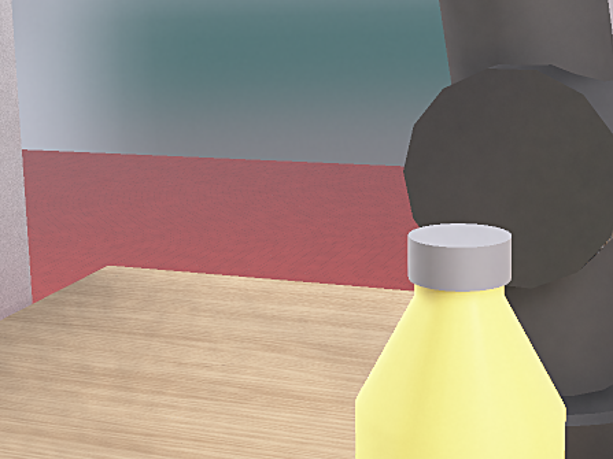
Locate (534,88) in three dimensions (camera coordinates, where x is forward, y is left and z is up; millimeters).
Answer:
(602, -103, 64)

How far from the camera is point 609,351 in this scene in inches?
25.99

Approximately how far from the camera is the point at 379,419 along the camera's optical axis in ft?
1.266

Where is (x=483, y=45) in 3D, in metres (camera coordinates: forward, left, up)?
(0.626, -0.083, 0.087)

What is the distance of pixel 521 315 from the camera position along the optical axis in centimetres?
64.7

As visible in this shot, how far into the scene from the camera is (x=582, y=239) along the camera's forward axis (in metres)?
0.607

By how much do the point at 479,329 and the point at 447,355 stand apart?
12 millimetres

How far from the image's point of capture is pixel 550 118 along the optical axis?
1.973ft

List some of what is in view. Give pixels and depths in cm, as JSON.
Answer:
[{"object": "bottle", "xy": [460, 410], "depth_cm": 37.5}]

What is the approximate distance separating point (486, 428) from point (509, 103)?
0.264 m

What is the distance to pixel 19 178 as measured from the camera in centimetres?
106.9

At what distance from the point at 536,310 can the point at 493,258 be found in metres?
0.272

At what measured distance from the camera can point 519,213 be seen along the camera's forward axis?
0.618 metres

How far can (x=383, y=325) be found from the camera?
0.884 meters
